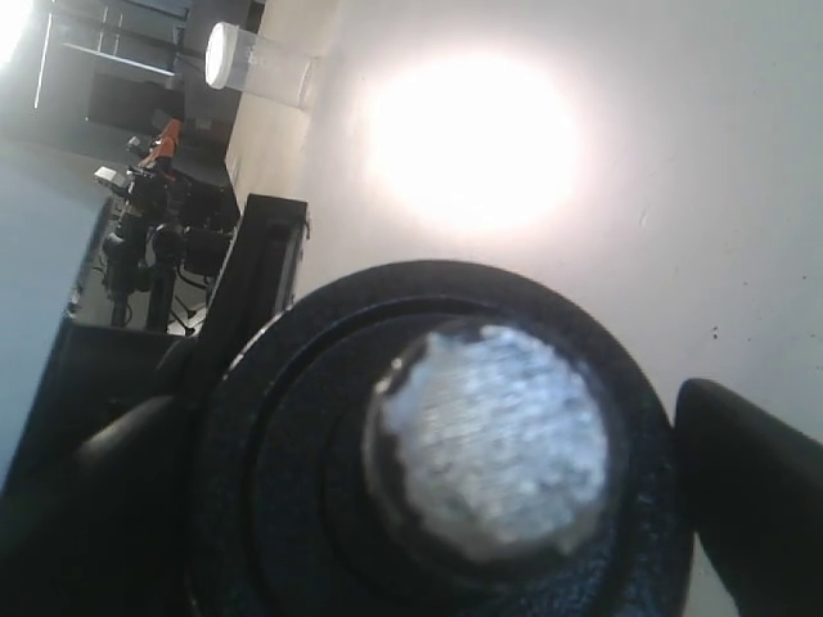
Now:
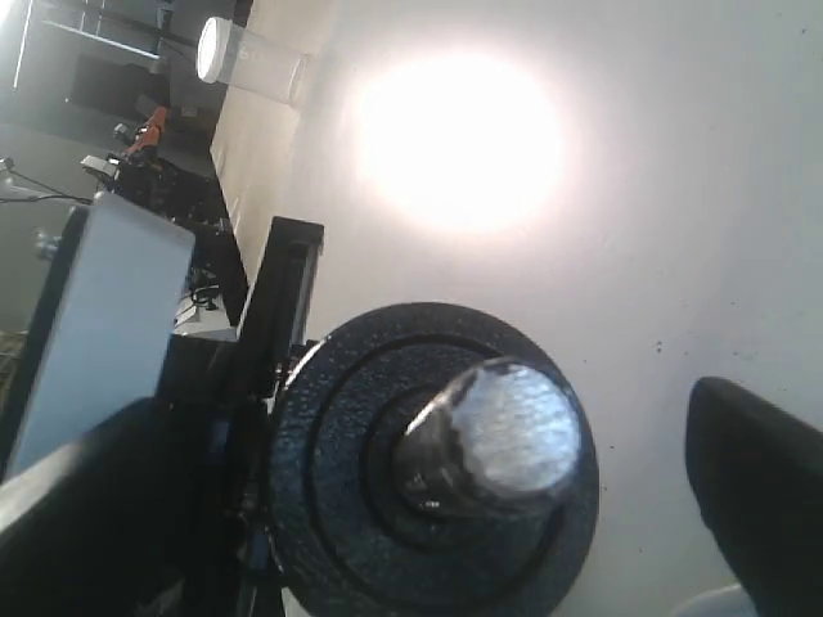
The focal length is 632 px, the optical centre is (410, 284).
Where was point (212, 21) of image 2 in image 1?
[219, 26]
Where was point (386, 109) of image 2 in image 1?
[397, 102]
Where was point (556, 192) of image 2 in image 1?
[584, 169]
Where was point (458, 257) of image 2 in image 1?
[476, 249]
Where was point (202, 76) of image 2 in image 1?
[210, 82]
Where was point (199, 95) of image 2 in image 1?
[214, 108]
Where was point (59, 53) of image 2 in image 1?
[76, 72]
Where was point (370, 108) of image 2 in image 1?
[381, 103]
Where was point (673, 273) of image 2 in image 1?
[728, 248]
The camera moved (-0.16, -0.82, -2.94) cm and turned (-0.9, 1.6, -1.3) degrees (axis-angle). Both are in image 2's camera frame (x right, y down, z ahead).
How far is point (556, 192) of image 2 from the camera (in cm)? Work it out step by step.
In image 1: (584, 169)
Lens distortion: small
Corrected for the turn = (584, 169) rotated by (0.9, -1.6, 1.3) degrees = (568, 163)
Disparity in y = 163 - 192 = -29 px
Pixels from centre = 163 - 284 = -121 px
Depth = (focal length * move down - pixels from centre * move ahead) / disparity = (632 * (-0.82) - (-121) * (-2.94)) / (-29) = (-518.24 - 355.74) / (-29) = -873.98 / (-29) = 30.1 cm
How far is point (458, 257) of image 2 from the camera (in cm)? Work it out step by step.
In image 1: (476, 249)
Lens distortion: small
Corrected for the turn = (476, 249) rotated by (0.9, -1.6, 1.3) degrees = (459, 240)
Disparity in y = 240 - 257 = -17 px
Pixels from centre = 240 - 284 = -44 px
Depth = (focal length * move down - pixels from centre * move ahead) / disparity = (632 * (-0.82) - (-44) * (-2.94)) / (-17) = (-518.24 - 129.36) / (-17) = -647.6 / (-17) = 38.1 cm
